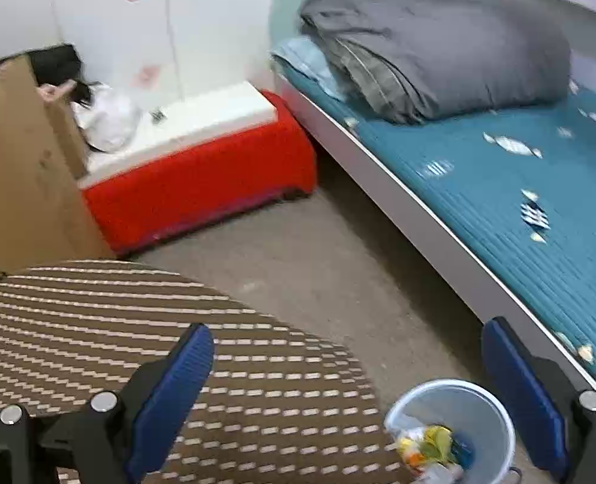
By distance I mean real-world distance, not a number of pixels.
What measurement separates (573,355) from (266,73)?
137.2 centimetres

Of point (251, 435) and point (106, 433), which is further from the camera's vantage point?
point (251, 435)

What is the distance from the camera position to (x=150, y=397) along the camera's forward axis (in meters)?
0.079

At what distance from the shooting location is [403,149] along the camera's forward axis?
86.6 centimetres

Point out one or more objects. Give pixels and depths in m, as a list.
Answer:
- folded grey duvet (439, 49): 0.841 m
- bed (553, 208): 0.679 m
- red storage bench (199, 190): 1.179 m
- pale blue bin (487, 430): 0.601 m
- round table (223, 364): 0.230 m

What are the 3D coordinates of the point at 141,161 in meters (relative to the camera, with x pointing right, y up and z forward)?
(-0.496, 0.243, 1.067)

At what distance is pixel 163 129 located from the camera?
3.706 ft

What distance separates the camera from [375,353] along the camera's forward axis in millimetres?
956

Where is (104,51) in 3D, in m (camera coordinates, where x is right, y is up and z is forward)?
(-0.705, 0.645, 1.037)

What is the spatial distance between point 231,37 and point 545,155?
1138mm

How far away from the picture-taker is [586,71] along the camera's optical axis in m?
1.114

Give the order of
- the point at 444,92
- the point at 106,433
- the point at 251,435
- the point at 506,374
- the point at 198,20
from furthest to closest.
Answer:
the point at 198,20 → the point at 444,92 → the point at 251,435 → the point at 506,374 → the point at 106,433

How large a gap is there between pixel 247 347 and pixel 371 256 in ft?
3.253

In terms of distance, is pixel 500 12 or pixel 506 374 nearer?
pixel 506 374

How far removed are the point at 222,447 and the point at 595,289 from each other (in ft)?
2.221

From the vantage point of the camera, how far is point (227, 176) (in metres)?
1.187

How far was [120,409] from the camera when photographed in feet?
0.241

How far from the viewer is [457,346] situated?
3.045ft
